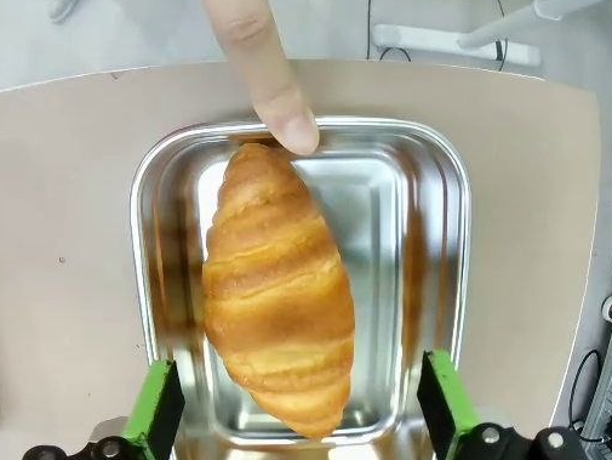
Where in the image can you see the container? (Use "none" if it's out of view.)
x=442, y=310
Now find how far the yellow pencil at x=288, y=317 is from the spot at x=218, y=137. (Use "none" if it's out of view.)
none
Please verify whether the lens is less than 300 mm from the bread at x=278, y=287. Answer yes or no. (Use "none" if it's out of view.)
yes
